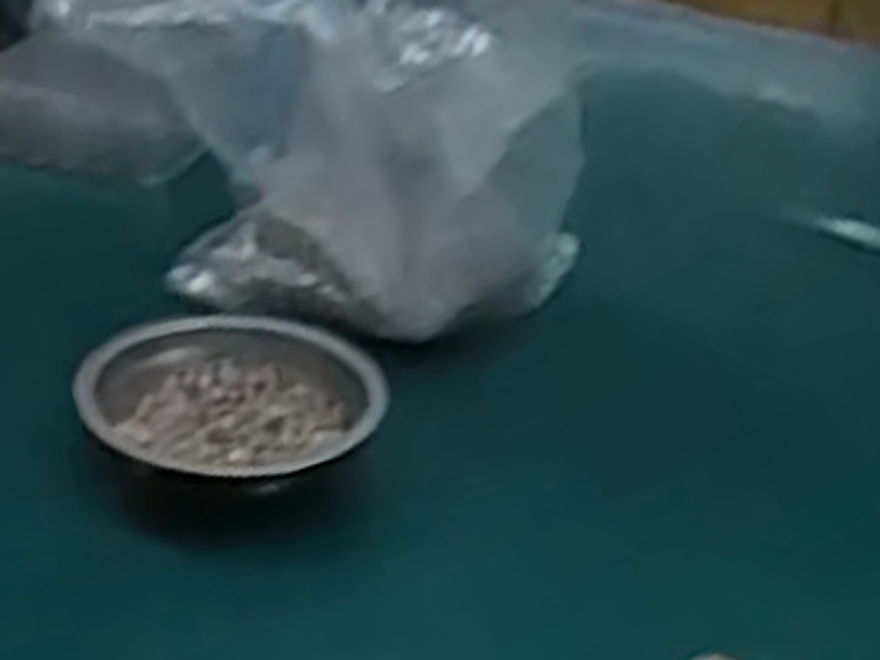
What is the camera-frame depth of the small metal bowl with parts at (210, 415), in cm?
71.7
